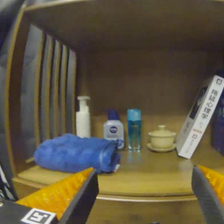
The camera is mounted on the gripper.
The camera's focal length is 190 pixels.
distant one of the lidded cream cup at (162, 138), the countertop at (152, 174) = lidded cream cup
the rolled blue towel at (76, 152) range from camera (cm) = 36.0
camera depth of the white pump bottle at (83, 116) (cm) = 56.1
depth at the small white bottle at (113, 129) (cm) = 56.0
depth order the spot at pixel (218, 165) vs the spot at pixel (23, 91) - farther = spot at pixel (23, 91)
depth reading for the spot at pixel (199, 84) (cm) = 57.7
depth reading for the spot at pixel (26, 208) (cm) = 7.8
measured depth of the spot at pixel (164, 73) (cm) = 59.9
